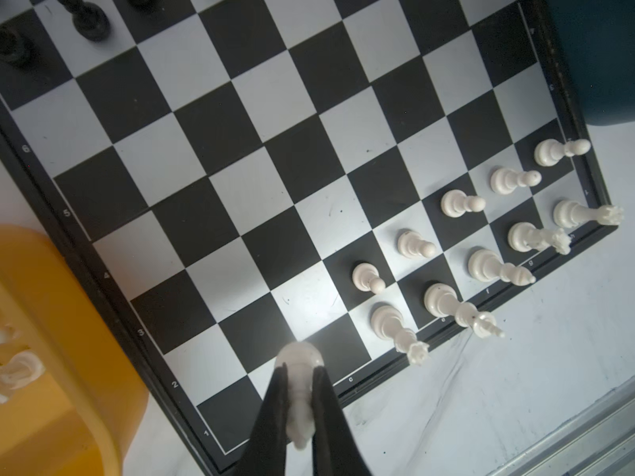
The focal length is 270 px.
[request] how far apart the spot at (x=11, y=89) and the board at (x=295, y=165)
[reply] 14.9 cm
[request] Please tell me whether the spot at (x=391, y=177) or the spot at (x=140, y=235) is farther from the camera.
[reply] The spot at (x=391, y=177)
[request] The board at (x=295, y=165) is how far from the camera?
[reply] 15.5 cm
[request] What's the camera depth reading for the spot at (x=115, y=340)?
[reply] 14.5 cm
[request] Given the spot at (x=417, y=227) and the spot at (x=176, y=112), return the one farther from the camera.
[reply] The spot at (x=417, y=227)
